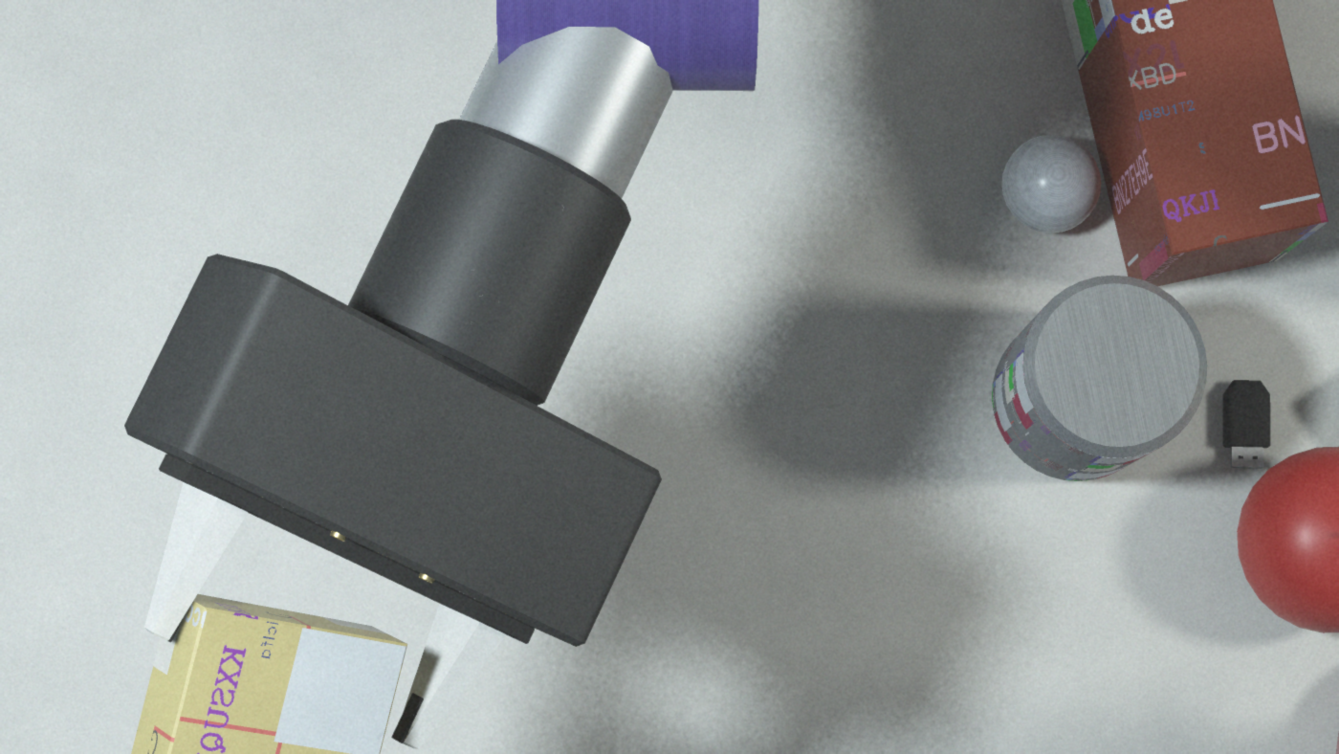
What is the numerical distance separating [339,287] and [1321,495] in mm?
431

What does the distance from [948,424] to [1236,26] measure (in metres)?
0.212

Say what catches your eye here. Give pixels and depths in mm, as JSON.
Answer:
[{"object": "can", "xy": [1099, 379], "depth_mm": 1093}, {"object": "ball", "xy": [1051, 184], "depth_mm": 1172}]

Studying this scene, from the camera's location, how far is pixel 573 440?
0.874 metres

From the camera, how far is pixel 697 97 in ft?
4.001

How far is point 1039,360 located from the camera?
1094 millimetres

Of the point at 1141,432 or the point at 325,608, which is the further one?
the point at 325,608

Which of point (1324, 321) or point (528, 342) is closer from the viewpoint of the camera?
point (528, 342)

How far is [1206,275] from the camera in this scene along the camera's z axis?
120.6 centimetres

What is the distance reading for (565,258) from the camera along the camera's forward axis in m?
0.858

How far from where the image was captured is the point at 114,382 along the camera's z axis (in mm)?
1201

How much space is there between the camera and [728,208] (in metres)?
1.213

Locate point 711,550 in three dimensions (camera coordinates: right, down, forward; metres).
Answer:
(0.018, 0.076, 1.193)

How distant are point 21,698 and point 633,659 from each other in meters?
0.265

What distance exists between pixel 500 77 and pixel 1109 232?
1.394 feet

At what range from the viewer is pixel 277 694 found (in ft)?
2.786

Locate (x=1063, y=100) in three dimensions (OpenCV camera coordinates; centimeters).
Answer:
(17.6, -12.3, 122.0)

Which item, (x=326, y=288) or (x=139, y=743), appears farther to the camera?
(x=326, y=288)
